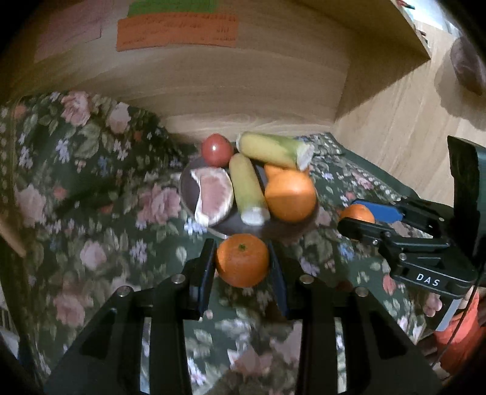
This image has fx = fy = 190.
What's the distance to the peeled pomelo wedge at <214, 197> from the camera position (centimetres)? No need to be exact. Roughly 21cm.
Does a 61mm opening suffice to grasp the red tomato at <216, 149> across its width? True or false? True
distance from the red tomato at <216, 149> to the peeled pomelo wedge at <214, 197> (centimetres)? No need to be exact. Straight line: 8cm.
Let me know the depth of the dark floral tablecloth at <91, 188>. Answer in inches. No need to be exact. Somewhere near 7in.
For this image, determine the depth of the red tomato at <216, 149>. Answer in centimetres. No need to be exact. Close to 26cm.
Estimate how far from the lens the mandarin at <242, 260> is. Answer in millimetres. Maybe 97mm.
